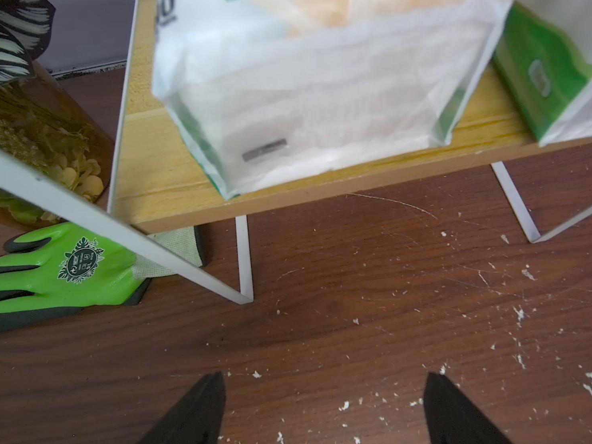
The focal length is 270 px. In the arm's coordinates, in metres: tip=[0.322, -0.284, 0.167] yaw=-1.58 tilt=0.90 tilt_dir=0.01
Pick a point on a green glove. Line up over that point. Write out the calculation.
Green glove: at (63, 270)
Where the gripper would land: (321, 366)
Offset right in the image ≈ -0.247 m
Offset up in the image ≈ 0.077 m
Image right, in the arm's axes = (cos(yaw), sin(yaw)) = (cos(-1.58), sin(-1.58)) = (-0.009, -1.000)
Image up, in the arm's axes = (-sin(yaw), cos(yaw)) = (1.000, -0.009)
Move = offset right · image right + offset up · image up = -0.247 · (-0.009, -1.000) + 0.077 · (1.000, -0.009) = (0.079, 0.246) m
Goal = tip + move = (0.322, -0.284) + (0.079, 0.246) = (0.401, -0.038) m
Length of the move = √(0.079² + 0.246²) = 0.258 m
Lined up before the move (within 0.02 m)? 0.258 ≥ 0.02, so no
